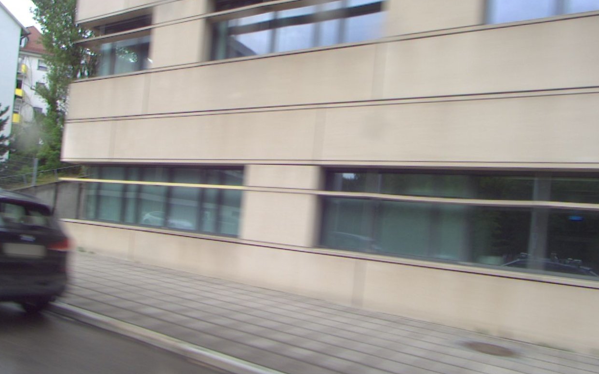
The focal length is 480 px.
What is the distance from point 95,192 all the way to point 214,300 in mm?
7597

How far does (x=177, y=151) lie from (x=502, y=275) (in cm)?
802

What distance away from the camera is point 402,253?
9767 millimetres

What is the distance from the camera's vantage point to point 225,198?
12.2 m

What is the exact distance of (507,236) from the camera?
8920mm

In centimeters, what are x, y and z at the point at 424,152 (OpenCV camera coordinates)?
(233, -61, 923)

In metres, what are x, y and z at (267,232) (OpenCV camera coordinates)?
(-0.72, 0.99, 10.63)

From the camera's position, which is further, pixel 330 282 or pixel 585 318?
pixel 330 282

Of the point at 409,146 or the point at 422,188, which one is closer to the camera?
the point at 409,146

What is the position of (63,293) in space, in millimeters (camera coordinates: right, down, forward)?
(-2977, 1285, 5708)

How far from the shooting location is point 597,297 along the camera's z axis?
771cm

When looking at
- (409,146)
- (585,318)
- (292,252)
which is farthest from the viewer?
(292,252)

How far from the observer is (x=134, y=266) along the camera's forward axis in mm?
12350

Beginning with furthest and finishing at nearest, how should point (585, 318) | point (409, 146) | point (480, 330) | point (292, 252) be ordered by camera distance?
point (292, 252), point (409, 146), point (480, 330), point (585, 318)

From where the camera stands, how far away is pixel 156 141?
12627mm

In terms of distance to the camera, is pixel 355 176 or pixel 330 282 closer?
pixel 330 282

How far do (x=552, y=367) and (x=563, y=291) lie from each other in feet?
4.98

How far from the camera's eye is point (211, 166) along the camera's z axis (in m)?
11.6

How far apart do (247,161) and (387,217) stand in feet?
11.3

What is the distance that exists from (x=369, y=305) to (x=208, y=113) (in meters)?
5.99

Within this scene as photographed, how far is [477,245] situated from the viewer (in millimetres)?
10999

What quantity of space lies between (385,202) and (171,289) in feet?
15.3

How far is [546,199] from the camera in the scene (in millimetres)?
8741
